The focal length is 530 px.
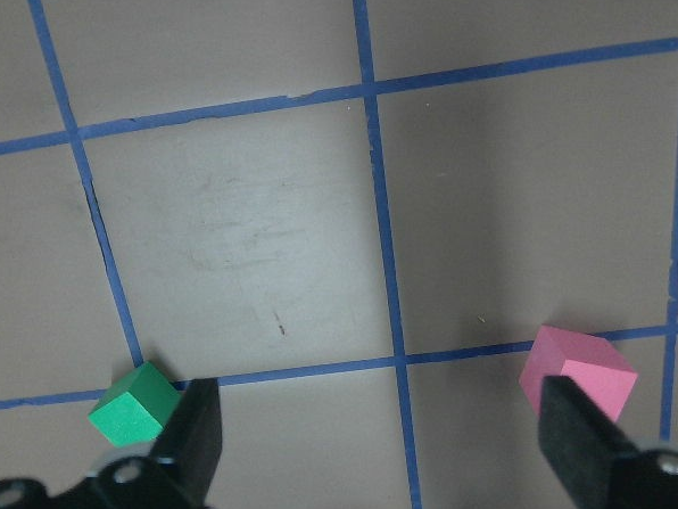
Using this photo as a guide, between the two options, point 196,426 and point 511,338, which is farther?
point 511,338

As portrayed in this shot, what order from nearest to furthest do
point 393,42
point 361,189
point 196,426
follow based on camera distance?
point 196,426 < point 393,42 < point 361,189

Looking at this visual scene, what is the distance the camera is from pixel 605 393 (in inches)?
16.28

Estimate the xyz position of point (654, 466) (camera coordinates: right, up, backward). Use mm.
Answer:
(59, -40, -98)

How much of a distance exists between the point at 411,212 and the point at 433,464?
0.25 metres

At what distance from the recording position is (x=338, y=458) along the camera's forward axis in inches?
20.26

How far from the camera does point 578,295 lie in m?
0.46

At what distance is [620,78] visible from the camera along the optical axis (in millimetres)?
400

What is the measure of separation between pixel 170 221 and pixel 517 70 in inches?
11.83

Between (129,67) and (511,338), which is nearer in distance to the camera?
(129,67)

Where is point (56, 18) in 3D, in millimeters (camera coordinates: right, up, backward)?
(-212, 177, -399)

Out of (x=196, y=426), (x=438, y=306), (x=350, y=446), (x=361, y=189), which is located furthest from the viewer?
(x=350, y=446)

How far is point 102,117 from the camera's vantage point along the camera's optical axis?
1.379 feet

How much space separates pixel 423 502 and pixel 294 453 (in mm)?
140

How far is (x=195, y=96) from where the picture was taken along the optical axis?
41.3 centimetres

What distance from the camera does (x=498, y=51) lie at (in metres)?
0.40

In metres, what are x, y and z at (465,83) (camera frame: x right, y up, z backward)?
(0.096, 0.130, -0.405)

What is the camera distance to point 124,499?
9.1 cm

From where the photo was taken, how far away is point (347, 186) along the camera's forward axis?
43.2 cm

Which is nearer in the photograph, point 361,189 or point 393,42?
point 393,42

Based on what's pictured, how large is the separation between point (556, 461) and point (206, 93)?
36.6 cm

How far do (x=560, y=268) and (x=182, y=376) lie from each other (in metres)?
0.35

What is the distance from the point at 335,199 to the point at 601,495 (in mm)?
346
